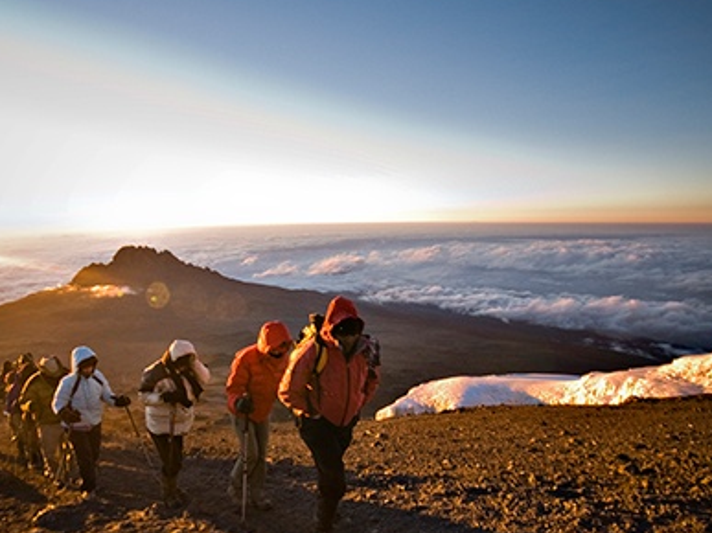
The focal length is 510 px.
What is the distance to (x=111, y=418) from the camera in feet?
44.3

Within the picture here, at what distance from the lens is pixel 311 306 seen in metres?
59.7

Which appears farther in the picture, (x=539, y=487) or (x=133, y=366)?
(x=133, y=366)

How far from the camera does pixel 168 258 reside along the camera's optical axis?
58.7 meters

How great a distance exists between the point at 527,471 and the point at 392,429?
3268 mm

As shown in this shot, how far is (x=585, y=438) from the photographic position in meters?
8.30

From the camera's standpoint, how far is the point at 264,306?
54.3 m

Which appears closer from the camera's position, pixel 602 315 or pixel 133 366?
pixel 133 366

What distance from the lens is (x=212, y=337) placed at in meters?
42.1

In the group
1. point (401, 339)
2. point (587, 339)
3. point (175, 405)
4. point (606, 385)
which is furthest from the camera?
point (587, 339)

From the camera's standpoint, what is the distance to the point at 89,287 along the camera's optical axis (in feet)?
170

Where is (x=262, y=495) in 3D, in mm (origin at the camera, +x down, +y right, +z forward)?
(2849, -1178, 5930)

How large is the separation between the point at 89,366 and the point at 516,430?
23.1 feet

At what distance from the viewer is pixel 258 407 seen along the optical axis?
18.3 ft

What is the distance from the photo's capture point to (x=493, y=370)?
39715 mm

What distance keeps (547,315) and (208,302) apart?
49.8 metres

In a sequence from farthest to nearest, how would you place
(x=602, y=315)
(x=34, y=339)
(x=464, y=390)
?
(x=602, y=315) > (x=34, y=339) > (x=464, y=390)

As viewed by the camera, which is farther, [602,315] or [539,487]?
[602,315]

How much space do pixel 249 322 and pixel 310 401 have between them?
4509 centimetres

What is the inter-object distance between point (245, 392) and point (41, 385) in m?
4.15

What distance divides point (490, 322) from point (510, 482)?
64.6m

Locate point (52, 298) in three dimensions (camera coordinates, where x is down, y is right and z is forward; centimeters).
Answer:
(350, -3159, 4901)

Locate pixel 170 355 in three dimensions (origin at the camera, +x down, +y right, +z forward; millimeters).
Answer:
(1084, -2228, 5731)
